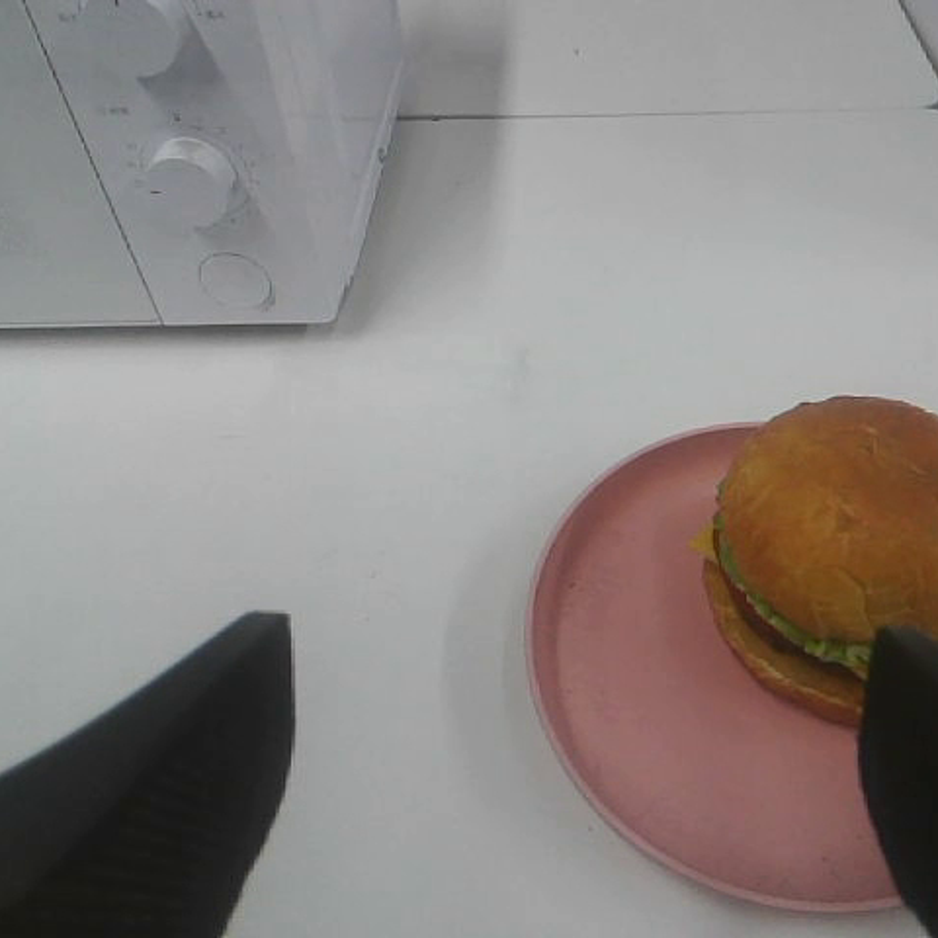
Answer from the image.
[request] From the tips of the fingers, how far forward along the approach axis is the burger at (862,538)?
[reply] 18.5cm
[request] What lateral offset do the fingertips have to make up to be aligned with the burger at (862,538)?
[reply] Right: 9.4cm
